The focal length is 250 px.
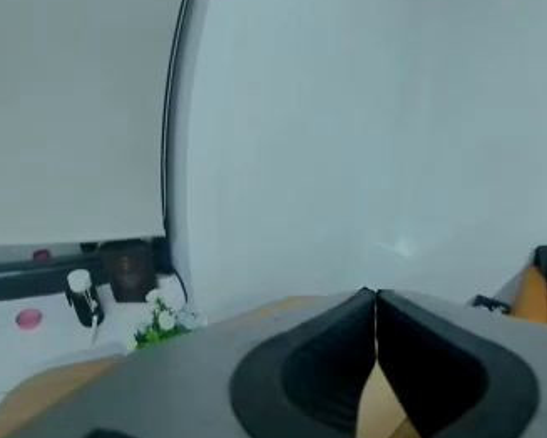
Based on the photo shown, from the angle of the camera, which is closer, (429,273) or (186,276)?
(186,276)

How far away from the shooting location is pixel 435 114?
966 mm

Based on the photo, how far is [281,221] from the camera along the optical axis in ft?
3.061

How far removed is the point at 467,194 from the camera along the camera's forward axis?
932 millimetres

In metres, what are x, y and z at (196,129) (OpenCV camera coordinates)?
(-0.213, -0.226, 0.670)

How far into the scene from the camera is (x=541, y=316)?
48.8cm

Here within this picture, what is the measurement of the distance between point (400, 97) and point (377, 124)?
244 millimetres

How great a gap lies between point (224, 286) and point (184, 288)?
145 millimetres

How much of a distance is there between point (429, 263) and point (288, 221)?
81.6 centimetres

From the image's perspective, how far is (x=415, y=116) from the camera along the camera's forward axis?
1.045m

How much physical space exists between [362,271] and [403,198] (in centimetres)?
47.7

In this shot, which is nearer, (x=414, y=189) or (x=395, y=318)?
(x=395, y=318)

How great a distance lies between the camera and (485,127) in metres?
0.789

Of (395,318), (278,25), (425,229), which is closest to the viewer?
(395,318)

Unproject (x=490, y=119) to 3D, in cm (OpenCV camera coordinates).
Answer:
(93.0, -41.5, 76.1)

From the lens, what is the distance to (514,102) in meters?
0.657

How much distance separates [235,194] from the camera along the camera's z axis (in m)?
0.801

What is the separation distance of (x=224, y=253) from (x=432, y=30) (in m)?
1.379

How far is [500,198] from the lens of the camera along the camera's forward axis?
0.808 meters

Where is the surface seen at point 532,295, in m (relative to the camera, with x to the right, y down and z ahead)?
(0.836, 0.328, 0.570)

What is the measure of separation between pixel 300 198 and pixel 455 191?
0.750m

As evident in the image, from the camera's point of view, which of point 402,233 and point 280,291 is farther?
point 402,233

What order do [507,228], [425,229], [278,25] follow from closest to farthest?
[278,25]
[507,228]
[425,229]
